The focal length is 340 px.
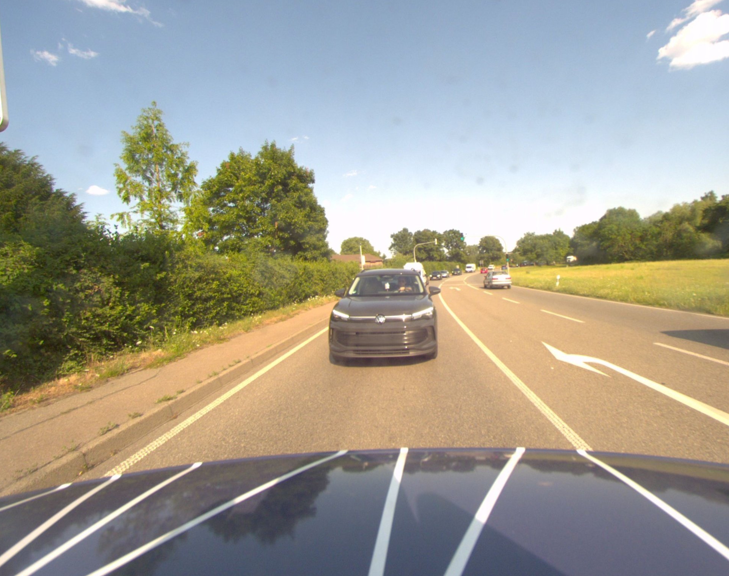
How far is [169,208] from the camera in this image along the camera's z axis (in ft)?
49.9

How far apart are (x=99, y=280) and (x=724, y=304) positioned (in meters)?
15.2

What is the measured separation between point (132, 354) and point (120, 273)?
156 cm

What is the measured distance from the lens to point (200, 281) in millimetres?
9070

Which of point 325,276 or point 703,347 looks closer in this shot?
point 703,347

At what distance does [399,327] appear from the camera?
524cm

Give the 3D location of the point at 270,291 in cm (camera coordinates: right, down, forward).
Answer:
(-363, 11, 1427)

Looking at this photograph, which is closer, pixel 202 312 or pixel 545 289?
pixel 202 312

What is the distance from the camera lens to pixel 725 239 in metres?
57.0

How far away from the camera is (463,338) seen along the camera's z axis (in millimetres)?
8162

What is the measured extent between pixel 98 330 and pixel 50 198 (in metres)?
10.8

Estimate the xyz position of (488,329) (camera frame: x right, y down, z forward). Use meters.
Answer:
(3.52, 1.14, 9.29)

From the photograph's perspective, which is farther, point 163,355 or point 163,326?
point 163,326

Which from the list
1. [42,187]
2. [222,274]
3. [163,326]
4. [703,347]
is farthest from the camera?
[42,187]

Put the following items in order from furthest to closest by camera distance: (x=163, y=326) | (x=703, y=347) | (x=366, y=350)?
(x=163, y=326)
(x=703, y=347)
(x=366, y=350)

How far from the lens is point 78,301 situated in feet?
20.6

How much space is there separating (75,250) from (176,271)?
2.02m

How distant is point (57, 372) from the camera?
5708 mm

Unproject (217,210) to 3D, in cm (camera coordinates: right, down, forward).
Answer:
(-1040, -564, 2617)

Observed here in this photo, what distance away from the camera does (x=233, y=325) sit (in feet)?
35.5

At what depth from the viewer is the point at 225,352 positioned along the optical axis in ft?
24.9

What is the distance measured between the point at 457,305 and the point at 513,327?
20.6 feet

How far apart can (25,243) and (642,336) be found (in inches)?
472
